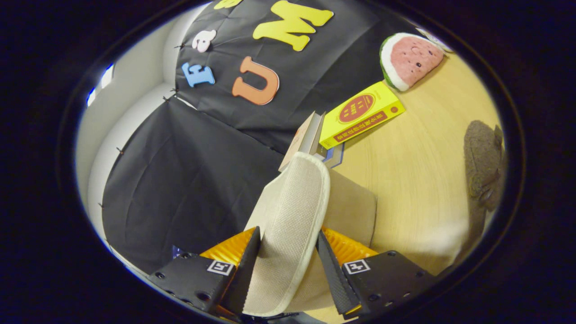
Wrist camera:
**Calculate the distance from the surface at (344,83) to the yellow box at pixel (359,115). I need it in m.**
0.370 m

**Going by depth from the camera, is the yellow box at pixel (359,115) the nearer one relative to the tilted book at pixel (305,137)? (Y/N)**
Y

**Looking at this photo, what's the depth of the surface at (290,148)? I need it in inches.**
22.7 in

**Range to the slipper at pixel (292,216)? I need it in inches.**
4.9 in

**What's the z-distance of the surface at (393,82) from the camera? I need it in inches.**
9.6 in

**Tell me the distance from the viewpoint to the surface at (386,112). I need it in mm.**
275 mm

